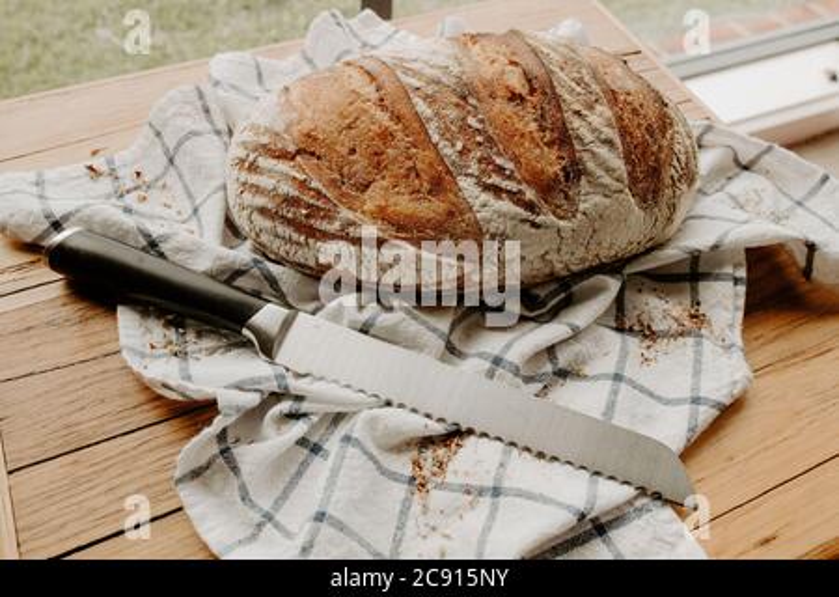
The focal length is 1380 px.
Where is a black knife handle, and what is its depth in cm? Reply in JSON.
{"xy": [150, 278], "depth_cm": 69.9}
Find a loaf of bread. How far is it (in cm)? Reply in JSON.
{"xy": [467, 155], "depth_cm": 70.2}
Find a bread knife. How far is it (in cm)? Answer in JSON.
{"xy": [375, 368], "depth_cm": 67.5}
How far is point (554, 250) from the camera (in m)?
0.71
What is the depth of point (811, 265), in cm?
76.7
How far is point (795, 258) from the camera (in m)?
0.78
